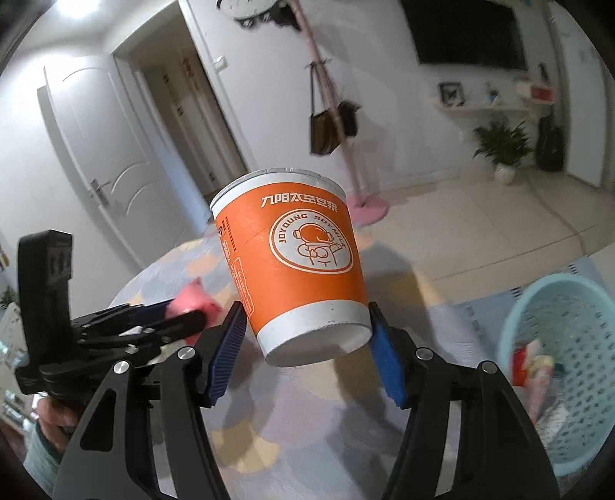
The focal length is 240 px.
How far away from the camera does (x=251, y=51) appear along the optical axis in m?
1.085

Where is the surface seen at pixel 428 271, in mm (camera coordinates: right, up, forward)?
(599, -108, 1059)

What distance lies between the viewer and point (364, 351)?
0.494ft

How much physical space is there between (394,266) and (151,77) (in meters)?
3.352

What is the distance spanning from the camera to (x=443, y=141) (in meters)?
1.396

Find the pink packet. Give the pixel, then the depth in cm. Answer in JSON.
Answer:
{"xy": [192, 300], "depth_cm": 17.4}

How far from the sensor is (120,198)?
1.186m

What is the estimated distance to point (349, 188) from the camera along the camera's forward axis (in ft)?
5.598

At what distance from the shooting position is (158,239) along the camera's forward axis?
60.20 inches

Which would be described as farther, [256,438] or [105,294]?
[105,294]

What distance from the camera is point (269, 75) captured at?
1.199 metres

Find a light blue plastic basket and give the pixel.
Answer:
[569,346]

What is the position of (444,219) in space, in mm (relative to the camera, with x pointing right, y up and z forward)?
(845, 188, 1277)

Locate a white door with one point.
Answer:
(96, 173)

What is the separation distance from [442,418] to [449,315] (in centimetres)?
12.0

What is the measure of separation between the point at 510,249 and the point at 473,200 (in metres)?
0.502

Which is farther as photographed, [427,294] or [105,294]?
[105,294]

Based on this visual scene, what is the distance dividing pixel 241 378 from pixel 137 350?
0.089m

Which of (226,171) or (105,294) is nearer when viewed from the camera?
(105,294)

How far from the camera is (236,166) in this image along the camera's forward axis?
3.081 metres
